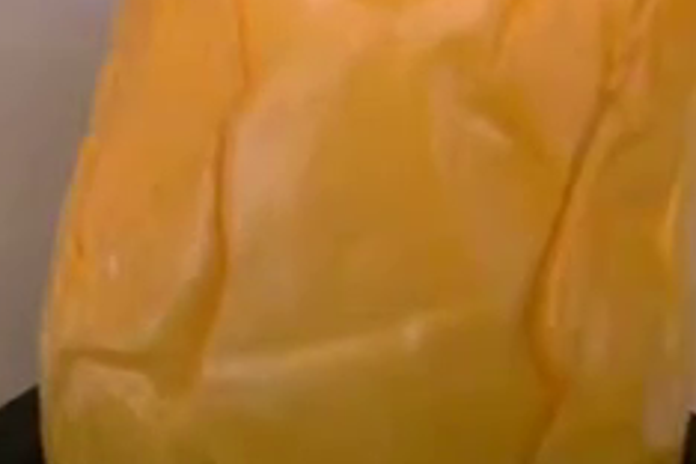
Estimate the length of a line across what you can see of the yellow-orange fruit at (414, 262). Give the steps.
Actual span ≈ 4.9 cm
Edge pixels: (67, 214), (695, 301)
Apparent span = √((695 − 67)² + (301 − 214)²) = 634 px
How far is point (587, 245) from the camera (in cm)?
6.8
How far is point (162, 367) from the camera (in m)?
0.070
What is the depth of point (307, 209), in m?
0.067
